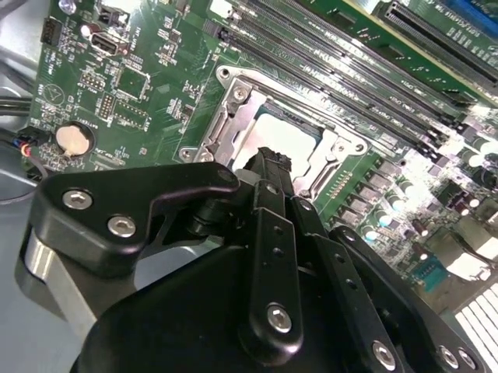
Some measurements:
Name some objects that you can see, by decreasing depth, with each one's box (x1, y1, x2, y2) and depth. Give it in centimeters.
1. green motherboard: [30, 0, 498, 277]; 17.8 cm
2. green RAM module: [282, 0, 498, 107]; 14.3 cm

